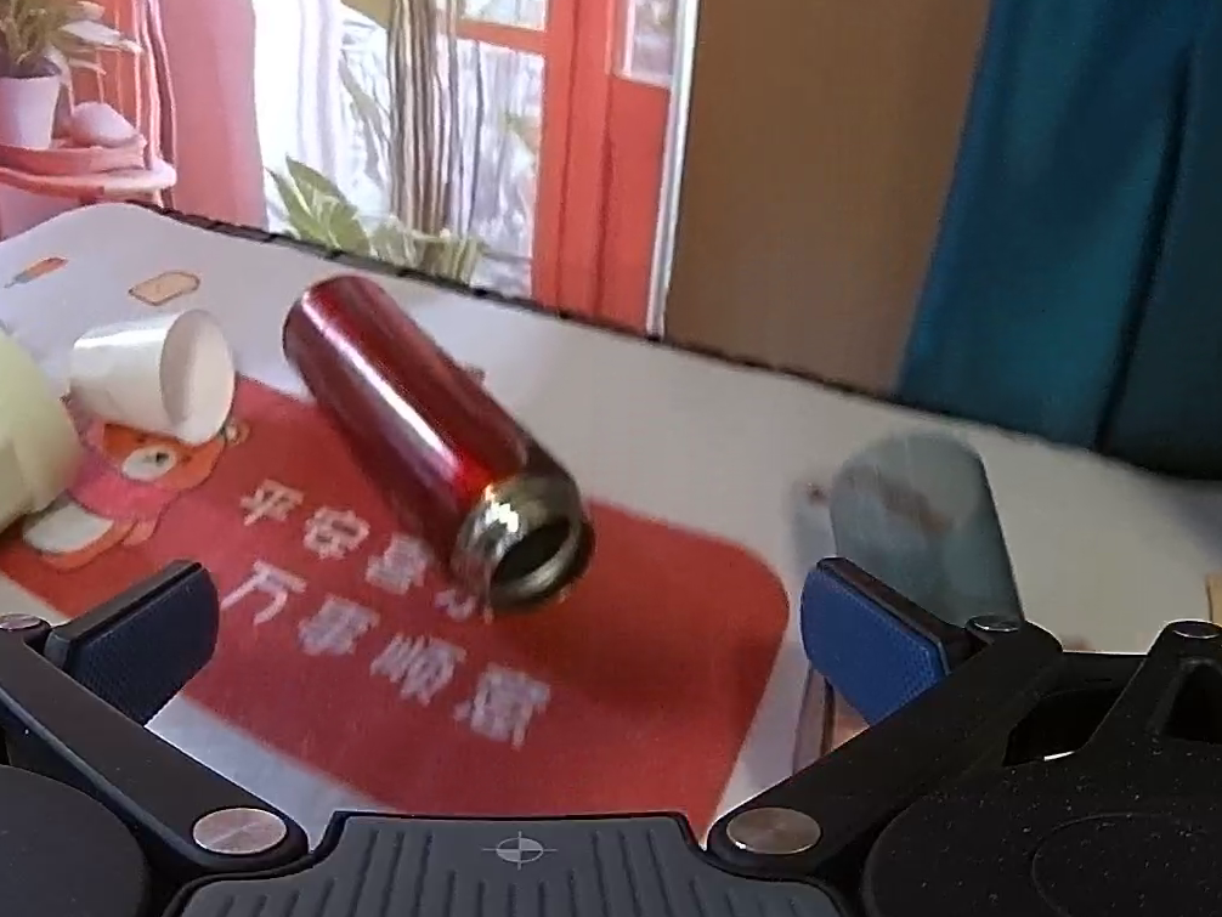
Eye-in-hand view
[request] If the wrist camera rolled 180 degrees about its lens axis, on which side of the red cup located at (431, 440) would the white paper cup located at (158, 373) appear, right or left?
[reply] Right
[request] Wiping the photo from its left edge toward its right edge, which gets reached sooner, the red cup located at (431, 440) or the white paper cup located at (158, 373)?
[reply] The white paper cup
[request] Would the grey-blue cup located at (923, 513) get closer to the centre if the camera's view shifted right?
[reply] Yes
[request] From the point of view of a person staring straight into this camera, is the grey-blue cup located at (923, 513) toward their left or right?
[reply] Left
